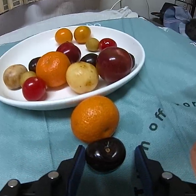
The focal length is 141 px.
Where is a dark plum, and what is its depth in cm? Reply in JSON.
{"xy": [105, 157], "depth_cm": 10.1}
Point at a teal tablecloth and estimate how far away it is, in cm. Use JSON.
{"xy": [178, 95], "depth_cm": 17.7}
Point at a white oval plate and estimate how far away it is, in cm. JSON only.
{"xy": [68, 102], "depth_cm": 12.2}
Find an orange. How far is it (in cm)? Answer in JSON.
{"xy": [94, 118], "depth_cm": 10.9}
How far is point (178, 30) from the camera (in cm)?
78.1
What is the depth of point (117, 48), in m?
0.146
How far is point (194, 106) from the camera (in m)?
0.162
